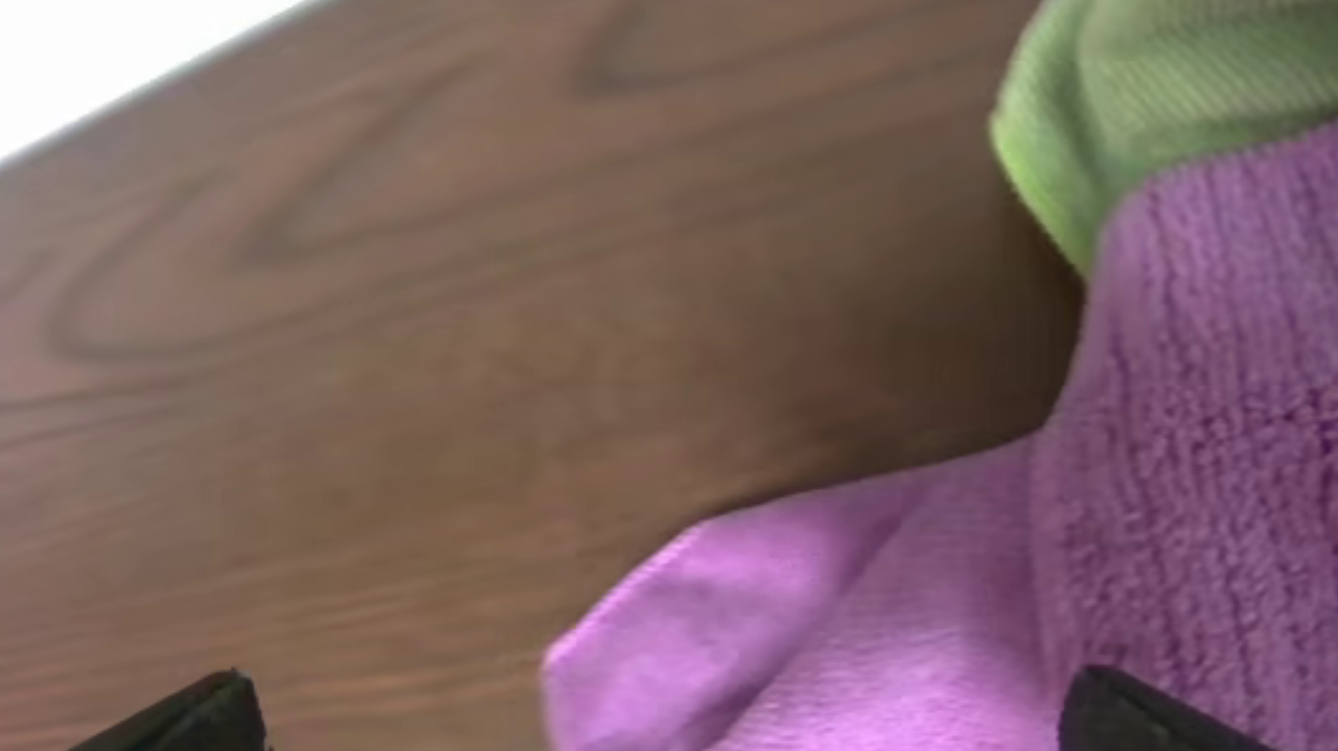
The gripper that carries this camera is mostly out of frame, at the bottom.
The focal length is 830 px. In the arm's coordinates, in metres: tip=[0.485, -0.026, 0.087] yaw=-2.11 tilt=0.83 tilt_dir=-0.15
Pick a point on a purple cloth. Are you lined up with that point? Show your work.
Purple cloth: pixel (1207, 539)
Going straight down, the gripper lands at: (796, 725)
Gap right in the image ≈ 0.071 m
Gap up in the image ≈ 0.030 m
Image right, in the arm's axes = (cos(yaw), sin(yaw)) = (cos(-2.11), sin(-2.11)) = (-0.513, -0.858)
Image up, in the arm's axes = (-sin(yaw), cos(yaw)) = (0.858, -0.513)
Move = gap right × image right + gap up × image up = 0.071 × (-0.513, -0.858) + 0.030 × (0.858, -0.513) = (-0.011, -0.076) m
Goal = tip + move = (0.485, -0.026) + (-0.011, -0.076) = (0.474, -0.102) m
Length of the move = √((-0.011)² + (-0.076)²) = 0.077 m
Lined up (within 0.02 m)? 0.077 ≥ 0.02, so no
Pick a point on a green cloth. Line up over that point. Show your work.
Green cloth: pixel (1174, 69)
Going straight down, the gripper lands at: (796, 725)
Gap right in the image ≈ 0.079 m
Gap up in the image ≈ 0.110 m
Image right, in the arm's axes = (cos(yaw), sin(yaw)) = (cos(-2.11), sin(-2.11)) = (-0.513, -0.858)
Image up, in the arm's axes = (-sin(yaw), cos(yaw)) = (0.858, -0.513)
Move = gap right × image right + gap up × image up = 0.079 × (-0.513, -0.858) + 0.110 × (0.858, -0.513) = (0.054, -0.124) m
Goal = tip + move = (0.485, -0.026) + (0.054, -0.124) = (0.539, -0.150) m
Length of the move = √(0.054² + (-0.124)²) = 0.135 m
Already lined up (within 0.02 m)? 0.135 ≥ 0.02, so no
